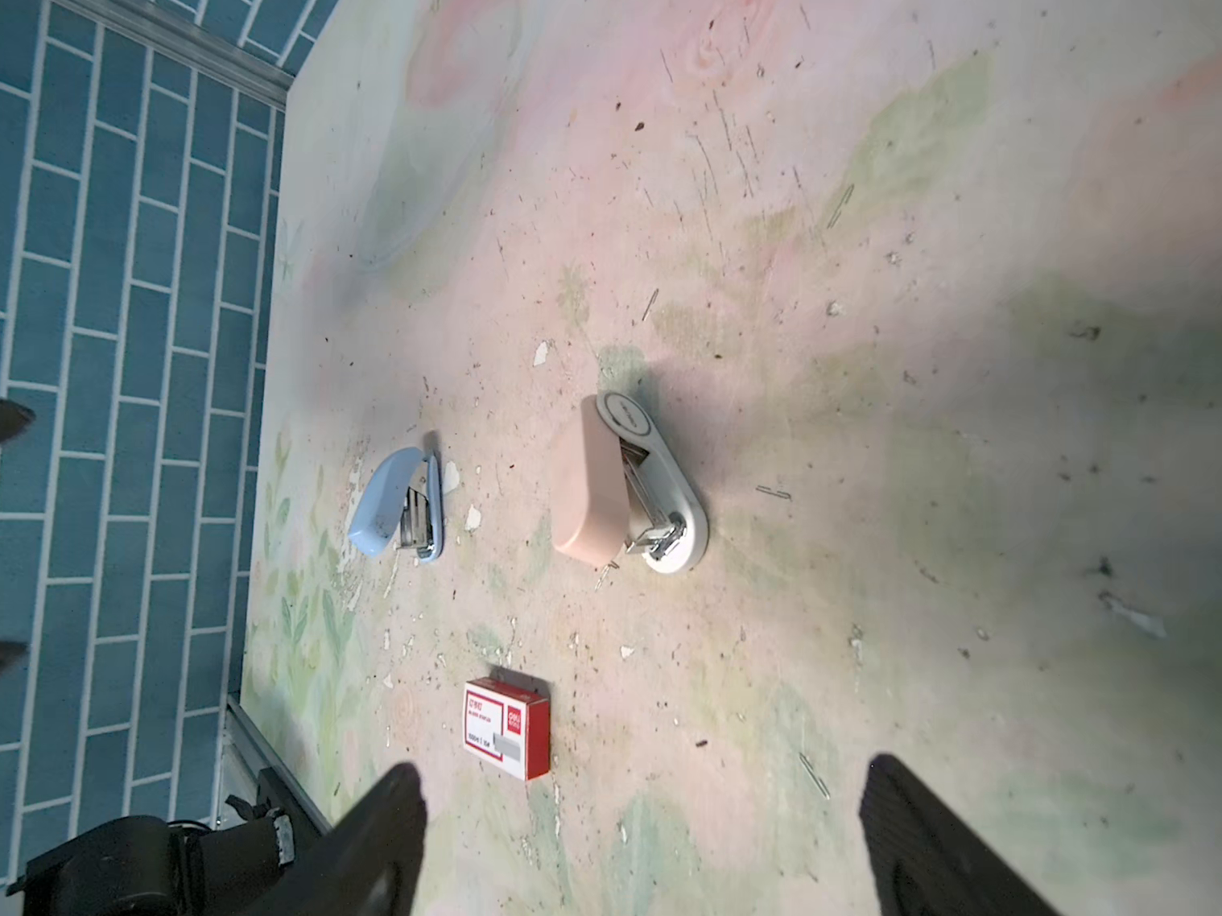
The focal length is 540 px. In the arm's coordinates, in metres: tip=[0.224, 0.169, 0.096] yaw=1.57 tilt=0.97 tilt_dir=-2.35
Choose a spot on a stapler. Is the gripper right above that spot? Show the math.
Stapler: at (625, 502)
Spot straight below the gripper: (845, 701)
Gap right in the image ≈ -0.051 m
Gap up in the image ≈ 0.053 m
Image right, in the arm's axes = (cos(yaw), sin(yaw)) = (cos(1.57), sin(1.57)) = (0.001, 1.000)
Image up, in the arm's axes = (-sin(yaw), cos(yaw)) = (-1.000, 0.001)
Move = gap right × image right + gap up × image up = -0.051 × (0.001, 1.000) + 0.053 × (-1.000, 0.001) = (-0.053, -0.051) m
Target = tip + move = (0.224, 0.169) + (-0.053, -0.051) = (0.171, 0.118) m
Distance to move = √((-0.053)² + (-0.051)²) = 0.074 m
Lined up (within 0.02 m)? 0.074 ≥ 0.02, so no
